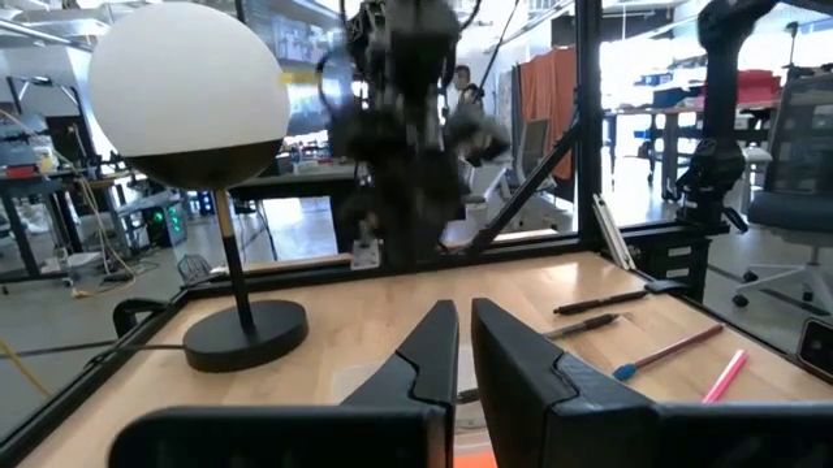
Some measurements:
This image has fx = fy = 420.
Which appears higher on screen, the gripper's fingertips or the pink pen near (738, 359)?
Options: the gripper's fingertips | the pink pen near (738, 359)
the gripper's fingertips

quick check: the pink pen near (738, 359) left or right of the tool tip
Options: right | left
right

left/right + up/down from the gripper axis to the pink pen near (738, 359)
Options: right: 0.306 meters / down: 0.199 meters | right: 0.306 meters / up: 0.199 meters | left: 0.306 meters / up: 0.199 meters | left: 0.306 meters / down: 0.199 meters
right: 0.306 meters / down: 0.199 meters

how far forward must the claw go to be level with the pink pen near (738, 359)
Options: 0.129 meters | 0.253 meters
0.253 meters

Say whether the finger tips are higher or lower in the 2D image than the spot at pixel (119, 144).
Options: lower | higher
lower

